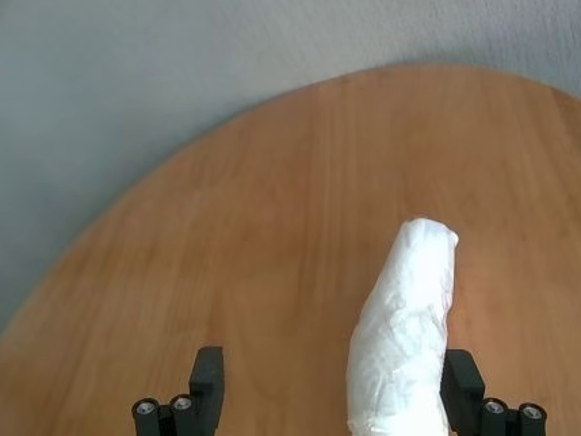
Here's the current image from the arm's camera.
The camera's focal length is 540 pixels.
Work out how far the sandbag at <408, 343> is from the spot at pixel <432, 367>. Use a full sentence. The sandbag at <408, 343> and the spot at pixel <432, 367> sit about 15 millimetres from each other.
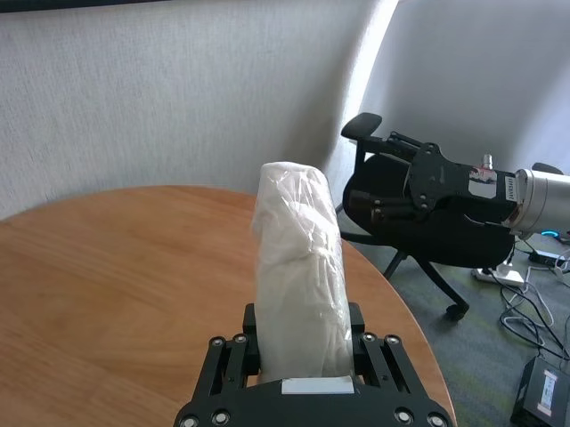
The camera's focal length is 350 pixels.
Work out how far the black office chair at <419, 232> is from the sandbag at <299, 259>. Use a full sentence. The black office chair at <419, 232> and the sandbag at <299, 259> sit about 936 millimetres from each other.
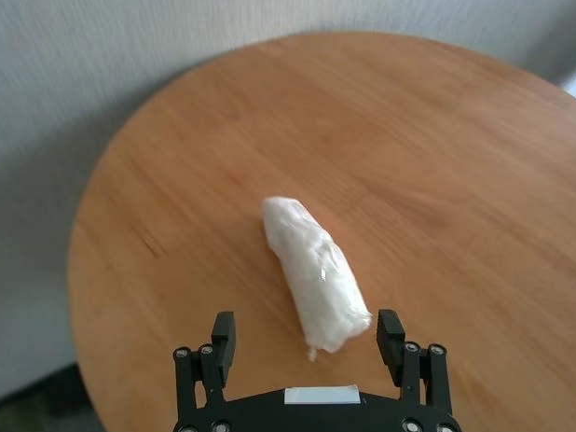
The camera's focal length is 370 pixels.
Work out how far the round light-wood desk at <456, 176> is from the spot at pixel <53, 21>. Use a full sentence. The round light-wood desk at <456, 176> and the spot at pixel <53, 21> sit about 438 millimetres from each other.
